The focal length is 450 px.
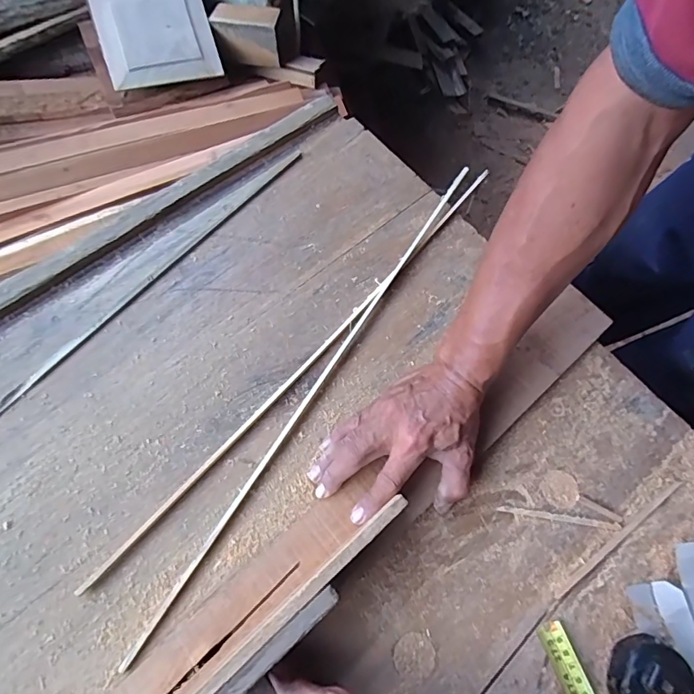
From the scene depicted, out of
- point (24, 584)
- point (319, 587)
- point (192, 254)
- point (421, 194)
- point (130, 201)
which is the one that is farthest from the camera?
point (130, 201)

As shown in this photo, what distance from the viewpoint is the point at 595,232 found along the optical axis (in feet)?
1.096

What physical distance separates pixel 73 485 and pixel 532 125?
190.9 cm

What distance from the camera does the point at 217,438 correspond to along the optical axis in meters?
0.427

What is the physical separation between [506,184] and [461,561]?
1394 millimetres

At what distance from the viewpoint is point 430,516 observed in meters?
0.413

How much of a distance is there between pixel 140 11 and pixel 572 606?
3.448 feet

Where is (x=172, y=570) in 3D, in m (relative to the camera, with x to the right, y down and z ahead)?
(-0.148, 0.190, 0.386)

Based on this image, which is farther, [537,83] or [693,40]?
[537,83]

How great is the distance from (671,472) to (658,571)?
0.309 ft

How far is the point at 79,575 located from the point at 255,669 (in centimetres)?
17.6

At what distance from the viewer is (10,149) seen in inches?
30.10

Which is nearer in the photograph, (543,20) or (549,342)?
(549,342)

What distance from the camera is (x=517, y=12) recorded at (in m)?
2.010

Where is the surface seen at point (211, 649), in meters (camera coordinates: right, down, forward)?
(-0.108, 0.241, 0.362)

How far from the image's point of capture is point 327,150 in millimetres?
558

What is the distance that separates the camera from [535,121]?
1761 millimetres

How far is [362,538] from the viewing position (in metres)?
0.347

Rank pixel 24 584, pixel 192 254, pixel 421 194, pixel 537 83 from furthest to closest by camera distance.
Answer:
pixel 537 83 > pixel 421 194 > pixel 192 254 > pixel 24 584

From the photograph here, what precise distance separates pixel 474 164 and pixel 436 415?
143.9 centimetres

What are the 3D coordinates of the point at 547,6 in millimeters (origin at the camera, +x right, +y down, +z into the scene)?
(928, -1574, 2101)

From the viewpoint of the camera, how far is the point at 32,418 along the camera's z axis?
0.425 meters
